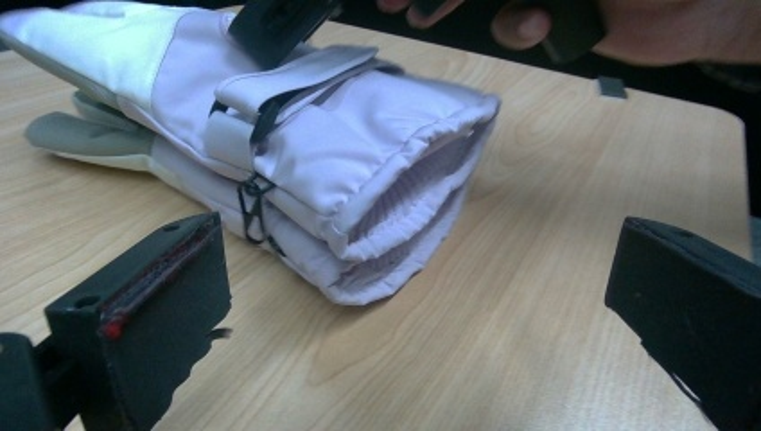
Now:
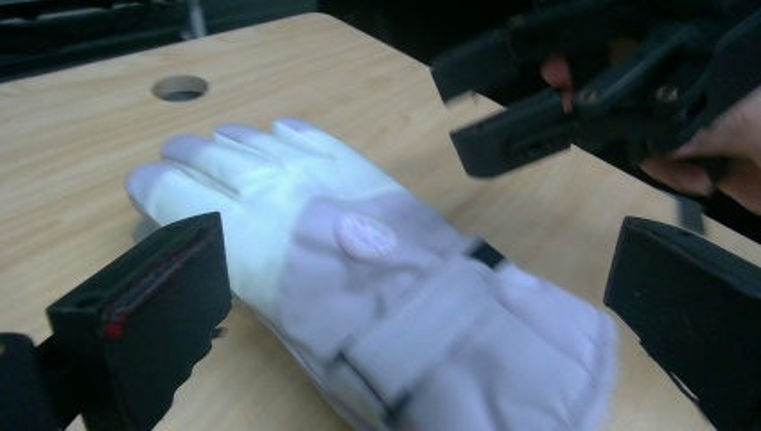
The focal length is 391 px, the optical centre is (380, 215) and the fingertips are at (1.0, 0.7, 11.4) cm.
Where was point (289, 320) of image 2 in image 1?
[164, 100]
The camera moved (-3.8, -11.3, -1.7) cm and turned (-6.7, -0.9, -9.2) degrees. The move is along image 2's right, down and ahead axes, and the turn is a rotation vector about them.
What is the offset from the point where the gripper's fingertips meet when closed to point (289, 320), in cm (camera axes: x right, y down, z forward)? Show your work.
In image 1: (164, 100)
Lens distortion: small
Without the rotation = (164, 100) rotated by (6.7, 0.9, 9.2) degrees = (187, 15)
Parallax in y = 15 - 320 = -305 px
Pixels from centre = 15 - 215 = -200 px
Depth = (focal length · move down - pixels from centre · move ahead) / parallax = (391 · (-11.3) - (-200) · (-1.7)) / (-305) = (-4418.3 - 340) / (-305) = -4758.3 / (-305) = 15.6 cm
Right of the camera = (x - centre x) · depth / focal length = (289 - 380) · 15.6 / 391 = -3.6 cm
Down from the camera = (y - centre y) · depth / focal length = (320 - 215) · 15.6 / 391 = 4.2 cm
Offset = (right, down, depth) - fingertips = (-3.6, 4.2, 15.6) - (1.0, 0.7, 11.4) = (-4.6, 3.5, 4.2) cm
Between the fingers? no
